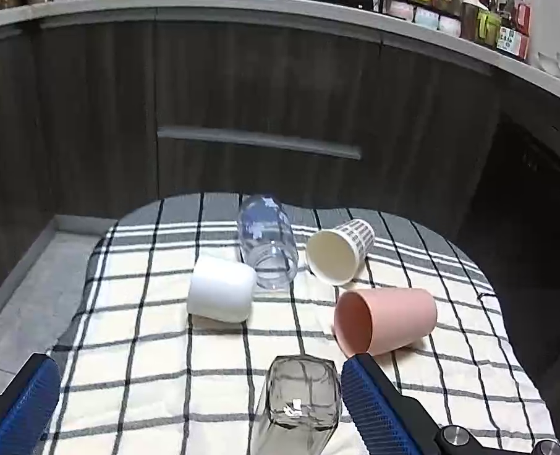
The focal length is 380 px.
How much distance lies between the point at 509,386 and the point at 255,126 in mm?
881

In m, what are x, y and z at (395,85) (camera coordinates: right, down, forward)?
(0.333, -0.389, 0.965)

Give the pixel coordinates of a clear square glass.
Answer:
(295, 416)

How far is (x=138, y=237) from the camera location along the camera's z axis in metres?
0.51

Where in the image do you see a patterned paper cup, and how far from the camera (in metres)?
(341, 250), 0.467 metres

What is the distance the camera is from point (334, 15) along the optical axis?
0.85 metres

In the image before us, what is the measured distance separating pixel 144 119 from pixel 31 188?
0.42m

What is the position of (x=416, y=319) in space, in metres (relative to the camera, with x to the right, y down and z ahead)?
(0.152, 0.095, 0.385)

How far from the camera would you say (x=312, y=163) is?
43.15 inches

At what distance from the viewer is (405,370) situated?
0.39 m

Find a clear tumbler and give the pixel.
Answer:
[267,243]

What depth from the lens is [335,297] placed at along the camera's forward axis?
0.47m

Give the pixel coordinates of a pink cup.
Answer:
[384, 320]

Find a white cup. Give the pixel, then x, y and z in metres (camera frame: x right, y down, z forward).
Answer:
(222,290), at (-0.057, 0.063, 0.371)

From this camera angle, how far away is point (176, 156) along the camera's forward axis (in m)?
1.07

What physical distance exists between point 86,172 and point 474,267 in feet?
3.60

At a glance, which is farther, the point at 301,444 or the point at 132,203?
the point at 132,203

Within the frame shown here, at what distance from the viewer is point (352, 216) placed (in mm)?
643

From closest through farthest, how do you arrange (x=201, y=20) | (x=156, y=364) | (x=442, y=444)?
(x=442, y=444), (x=156, y=364), (x=201, y=20)

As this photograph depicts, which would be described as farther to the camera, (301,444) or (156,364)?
(156,364)

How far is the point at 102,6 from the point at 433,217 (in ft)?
3.82

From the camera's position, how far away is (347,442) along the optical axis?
1.002ft
